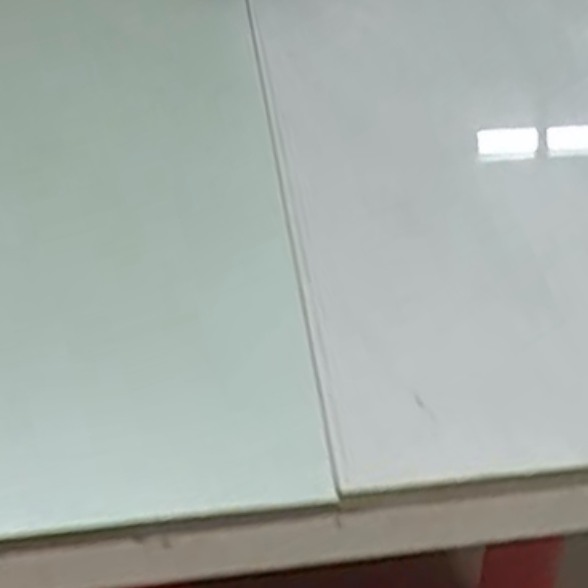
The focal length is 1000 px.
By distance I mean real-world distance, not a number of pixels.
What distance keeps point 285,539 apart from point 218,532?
0.015 metres

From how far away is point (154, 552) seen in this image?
0.209 meters

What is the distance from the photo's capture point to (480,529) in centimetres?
22.0

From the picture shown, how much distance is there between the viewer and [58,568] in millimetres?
207

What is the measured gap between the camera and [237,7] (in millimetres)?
354

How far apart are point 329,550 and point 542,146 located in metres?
0.478

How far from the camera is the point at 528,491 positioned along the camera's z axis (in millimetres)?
214

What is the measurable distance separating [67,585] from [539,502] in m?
0.101

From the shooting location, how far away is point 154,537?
0.205 m

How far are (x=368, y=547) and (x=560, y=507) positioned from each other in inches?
1.68

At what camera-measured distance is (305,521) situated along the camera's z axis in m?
0.210

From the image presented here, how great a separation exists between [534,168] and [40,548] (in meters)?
0.493

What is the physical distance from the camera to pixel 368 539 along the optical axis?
0.217m

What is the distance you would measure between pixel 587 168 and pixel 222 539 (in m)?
0.524

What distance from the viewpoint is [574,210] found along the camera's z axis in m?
0.688

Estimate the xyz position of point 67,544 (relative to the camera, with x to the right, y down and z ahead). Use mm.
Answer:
(-45, 49, 201)

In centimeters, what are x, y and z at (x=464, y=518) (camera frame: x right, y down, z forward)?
(3.7, 4.8, 21.7)

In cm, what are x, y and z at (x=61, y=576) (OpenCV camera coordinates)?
(-4.8, 5.8, 21.0)
